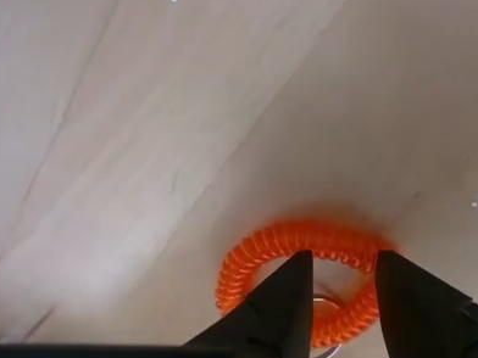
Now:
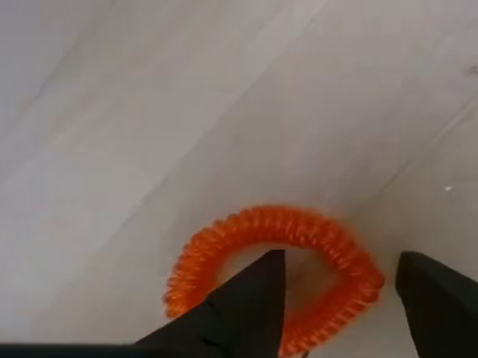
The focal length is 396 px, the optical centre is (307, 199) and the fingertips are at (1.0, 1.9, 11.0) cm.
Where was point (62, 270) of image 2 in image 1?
[130, 269]
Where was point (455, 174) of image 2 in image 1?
out of view
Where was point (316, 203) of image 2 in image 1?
[346, 214]
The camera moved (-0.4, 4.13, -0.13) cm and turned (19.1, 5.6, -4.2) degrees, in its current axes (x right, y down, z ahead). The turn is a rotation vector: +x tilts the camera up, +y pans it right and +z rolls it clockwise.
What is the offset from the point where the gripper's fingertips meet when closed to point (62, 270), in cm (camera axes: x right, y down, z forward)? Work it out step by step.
In image 1: (130, 269)
Lens distortion: small
Corrected for the turn = (130, 269) rotated by (-19.1, -5.6, 4.2) degrees = (44, 410)
Shift in y = 410 - 270 = 140 px
Pixels from centre = 410 - 199 = 211 px
Depth = (focal length * move down - pixels from centre * move ahead) / shift = (396 * 4.13 - 211 * (-0.13)) / 140 = (1635.48 - (-27.43)) / 140 = 1662.91 / 140 = 11.9 cm
Right of the camera = (x - centre x) * depth / focal length = (62 - 307) * 11.9 / 396 = -7.4 cm
Down from the camera = (y - centre y) * depth / focal length = (270 - 199) * 11.9 / 396 = 2.1 cm
From the fingertips = (right, down, depth) - fingertips = (-7.4, 2.1, 11.9) - (1.0, 1.9, 11.0) = (-8.4, 0.2, 0.9) cm
Would the fingertips close on that exact spot? no
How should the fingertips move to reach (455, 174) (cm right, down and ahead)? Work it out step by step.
In image 1: out of view, so can't triangulate
Estimated depth ~ 10.3 cm
Right of the camera = (x - centre x) * depth / focal length = (455 - 307) * 10.3 / 396 = 3.8 cm
Down from the camera = (y - centre y) * depth / focal length = (174 - 199) * 10.3 / 396 = -0.7 cm
From the fingertips = (right, down, depth) - fingertips = (3.8, -0.7, 10.3) - (1.0, 1.9, 11.0) = (2.8, -2.6, -0.7) cm
Would the fingertips close on that exact spot? no
